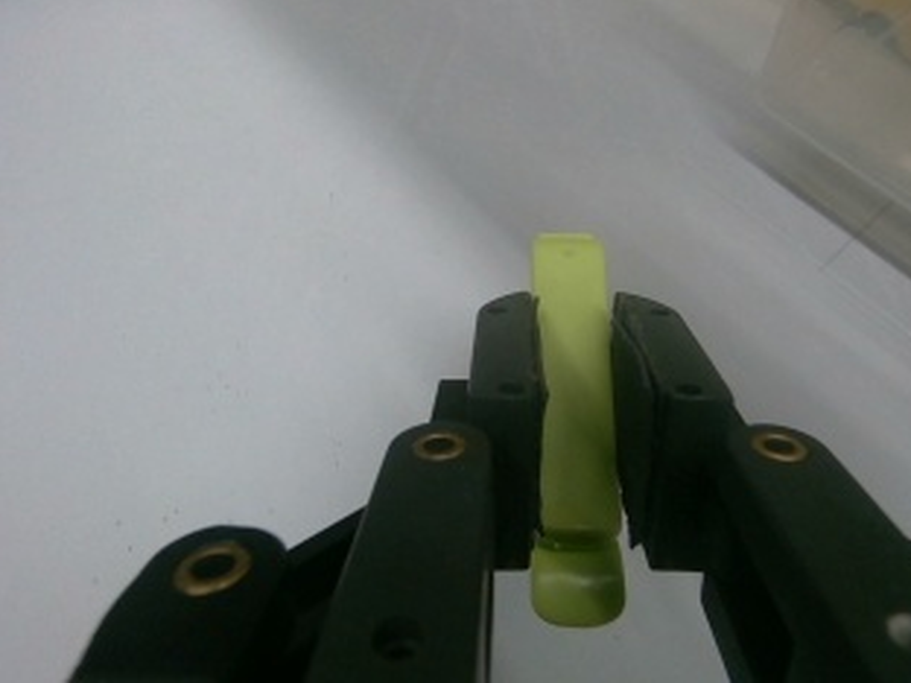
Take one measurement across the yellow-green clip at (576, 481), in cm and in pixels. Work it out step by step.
True size ~ 5.6 cm
Edge pixels: (576, 234), (576, 626)
Size in the image = 626 - 234 = 392 px
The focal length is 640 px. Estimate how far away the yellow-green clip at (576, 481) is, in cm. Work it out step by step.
Depth = focal length * true size / size in the image = 640 * 5.6 / 392 = 9.1 cm
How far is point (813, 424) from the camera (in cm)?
13.9
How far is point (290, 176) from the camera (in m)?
0.17
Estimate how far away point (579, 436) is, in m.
0.09
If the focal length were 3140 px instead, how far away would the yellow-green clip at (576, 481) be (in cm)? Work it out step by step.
Depth = focal length * true size / size in the image = 3140 * 5.6 / 392 = 44.9 cm
